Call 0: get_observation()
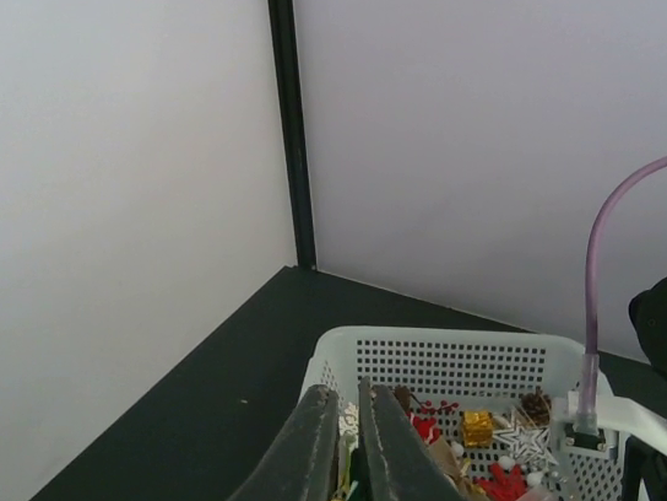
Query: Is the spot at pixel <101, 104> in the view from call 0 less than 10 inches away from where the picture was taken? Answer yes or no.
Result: No.
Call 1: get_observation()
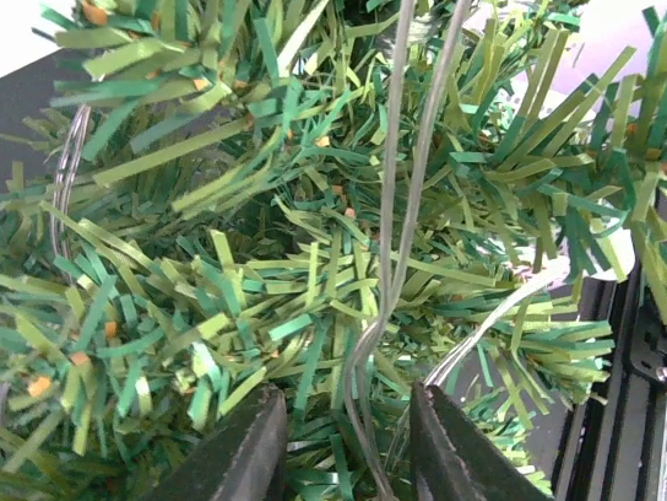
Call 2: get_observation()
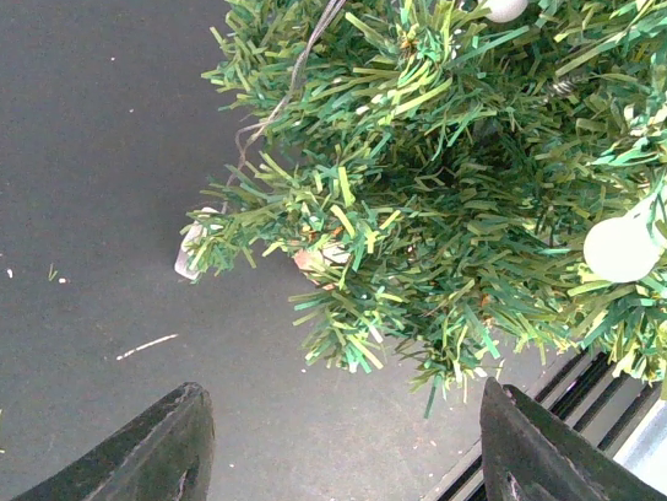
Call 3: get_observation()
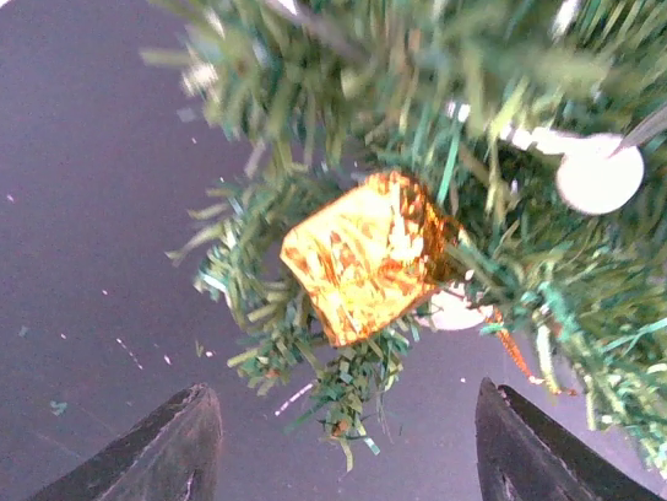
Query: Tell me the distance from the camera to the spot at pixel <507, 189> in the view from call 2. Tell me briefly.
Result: The depth is 7.5 inches.
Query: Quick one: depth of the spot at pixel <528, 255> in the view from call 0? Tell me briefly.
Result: 30.6 inches from the camera.
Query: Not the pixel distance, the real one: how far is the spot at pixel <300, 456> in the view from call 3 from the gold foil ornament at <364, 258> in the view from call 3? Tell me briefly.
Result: approx 10.1 inches
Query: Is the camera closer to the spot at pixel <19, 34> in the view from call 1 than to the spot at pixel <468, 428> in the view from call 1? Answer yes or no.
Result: No.
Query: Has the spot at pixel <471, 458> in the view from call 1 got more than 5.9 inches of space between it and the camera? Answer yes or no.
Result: No.
